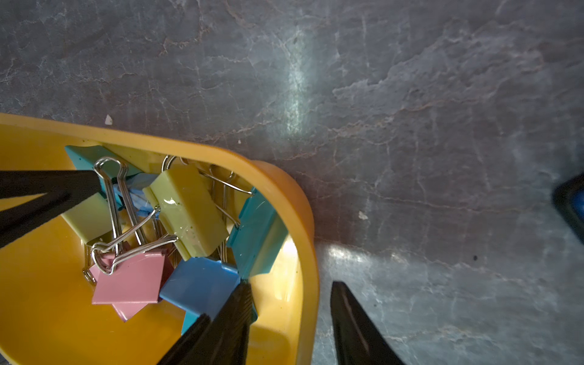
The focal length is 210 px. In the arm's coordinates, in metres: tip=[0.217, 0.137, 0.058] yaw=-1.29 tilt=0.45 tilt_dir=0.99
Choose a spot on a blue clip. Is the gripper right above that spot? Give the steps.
Blue clip: at (256, 241)
Spot straight below the gripper: (310, 248)
Gap right in the picture ~ -0.026 m
Gap up in the picture ~ 0.015 m
Picture right, in the arm's axes = (cos(yaw), sin(yaw)) = (cos(-1.29), sin(-1.29)) = (0.277, -0.961)
Picture up, in the arm's axes = (-sin(yaw), cos(yaw)) = (0.961, 0.277)
Move = gap right * picture right + gap up * picture up = -0.026 * (0.277, -0.961) + 0.015 * (0.961, 0.277) = (0.007, 0.029) m
New position = tip + move = (0.217, 0.137) + (0.007, 0.029) = (0.224, 0.166) m
Length of the move = sqrt(0.007**2 + 0.029**2) = 0.030 m
Lined up (within 0.02 m)? 0.030 >= 0.02, so no
